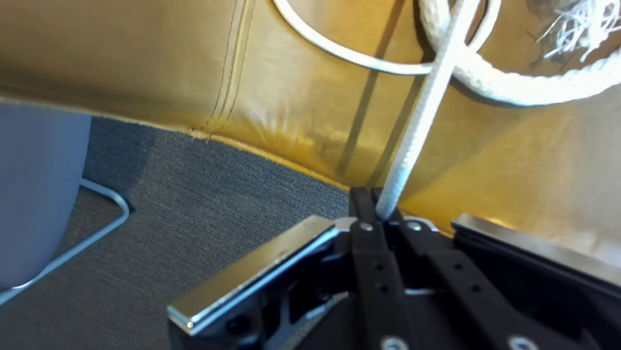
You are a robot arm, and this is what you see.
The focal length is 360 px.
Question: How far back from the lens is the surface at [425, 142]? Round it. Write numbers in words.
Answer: twenty-five centimetres

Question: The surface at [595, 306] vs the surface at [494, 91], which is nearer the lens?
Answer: the surface at [595, 306]

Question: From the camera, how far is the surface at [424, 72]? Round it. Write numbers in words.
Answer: twenty-three centimetres

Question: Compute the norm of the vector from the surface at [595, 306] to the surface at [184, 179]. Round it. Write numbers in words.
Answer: one hundred eight centimetres

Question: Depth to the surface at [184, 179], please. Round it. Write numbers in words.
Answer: one hundred eight centimetres

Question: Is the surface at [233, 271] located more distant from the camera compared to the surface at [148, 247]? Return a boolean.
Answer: false

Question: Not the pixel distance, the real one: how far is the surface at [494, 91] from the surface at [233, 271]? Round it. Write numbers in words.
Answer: twenty-one centimetres

